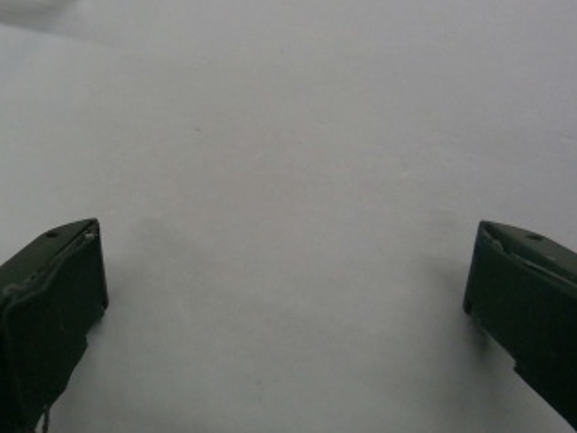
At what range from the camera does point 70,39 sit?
0.432 ft

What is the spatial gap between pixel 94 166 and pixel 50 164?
1.3cm

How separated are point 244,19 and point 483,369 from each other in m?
0.13

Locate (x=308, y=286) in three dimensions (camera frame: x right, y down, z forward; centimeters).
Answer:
(0.5, 1.8, 10.5)

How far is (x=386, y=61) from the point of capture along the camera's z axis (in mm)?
139

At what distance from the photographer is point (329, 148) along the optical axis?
0.12 metres

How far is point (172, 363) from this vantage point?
9.3 centimetres

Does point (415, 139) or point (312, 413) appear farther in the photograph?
point (415, 139)

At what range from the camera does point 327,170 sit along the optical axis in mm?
119

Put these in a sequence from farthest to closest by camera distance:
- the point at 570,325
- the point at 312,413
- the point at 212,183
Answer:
1. the point at 212,183
2. the point at 312,413
3. the point at 570,325

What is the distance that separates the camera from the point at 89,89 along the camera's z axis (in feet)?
0.41

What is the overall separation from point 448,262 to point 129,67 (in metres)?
0.12

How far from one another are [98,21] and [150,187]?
0.237ft

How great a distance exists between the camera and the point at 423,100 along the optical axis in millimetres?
134

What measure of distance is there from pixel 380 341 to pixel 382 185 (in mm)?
44

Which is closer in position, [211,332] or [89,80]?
[211,332]

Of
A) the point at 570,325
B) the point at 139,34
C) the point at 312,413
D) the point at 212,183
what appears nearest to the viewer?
the point at 570,325

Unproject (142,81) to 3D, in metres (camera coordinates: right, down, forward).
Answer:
(-0.048, -0.044, 0.127)

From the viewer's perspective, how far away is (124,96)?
12.3cm

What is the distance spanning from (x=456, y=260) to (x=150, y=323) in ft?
0.27

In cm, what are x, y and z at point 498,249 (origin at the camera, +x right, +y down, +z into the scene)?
(4.0, 0.6, 8.2)

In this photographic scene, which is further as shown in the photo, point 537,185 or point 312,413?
point 537,185

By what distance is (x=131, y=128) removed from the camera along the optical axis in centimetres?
11.9
